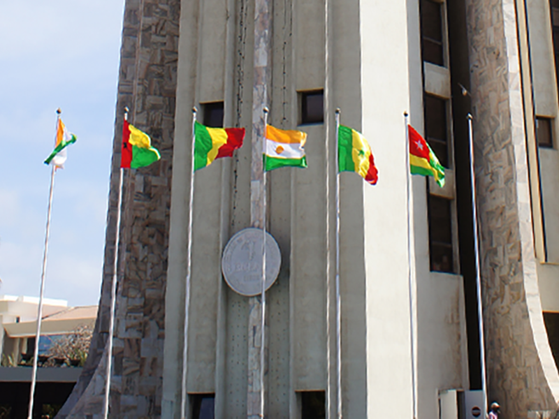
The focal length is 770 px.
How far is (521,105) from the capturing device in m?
27.0

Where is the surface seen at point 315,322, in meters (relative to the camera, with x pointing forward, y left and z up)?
(22.30, -1.04, -3.25)

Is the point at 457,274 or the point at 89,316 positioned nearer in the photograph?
the point at 457,274

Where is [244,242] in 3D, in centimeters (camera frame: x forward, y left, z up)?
(2326, 106, -100)

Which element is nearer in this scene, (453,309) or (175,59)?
(453,309)

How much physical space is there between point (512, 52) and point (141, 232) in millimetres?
14612

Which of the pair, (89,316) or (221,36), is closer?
(221,36)

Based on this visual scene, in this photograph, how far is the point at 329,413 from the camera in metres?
20.9

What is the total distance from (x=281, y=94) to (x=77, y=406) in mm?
12246

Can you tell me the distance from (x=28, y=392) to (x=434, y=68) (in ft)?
78.2

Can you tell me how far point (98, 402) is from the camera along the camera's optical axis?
84.4ft

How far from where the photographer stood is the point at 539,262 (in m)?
26.5

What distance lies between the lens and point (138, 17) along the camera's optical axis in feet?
107

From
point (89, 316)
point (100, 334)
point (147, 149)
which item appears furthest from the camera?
point (89, 316)

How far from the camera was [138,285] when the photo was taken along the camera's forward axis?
27230 millimetres

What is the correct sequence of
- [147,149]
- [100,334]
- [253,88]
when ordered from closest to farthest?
[147,149] < [253,88] < [100,334]

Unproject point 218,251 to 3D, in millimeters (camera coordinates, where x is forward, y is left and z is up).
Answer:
(23817, 1878, -1278)

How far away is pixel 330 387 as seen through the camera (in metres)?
21.7

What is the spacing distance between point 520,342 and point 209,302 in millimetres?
10018

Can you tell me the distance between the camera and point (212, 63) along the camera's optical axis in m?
25.7

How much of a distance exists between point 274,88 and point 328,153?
303 cm

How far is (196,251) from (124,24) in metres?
13.1

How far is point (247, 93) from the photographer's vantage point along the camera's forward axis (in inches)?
978
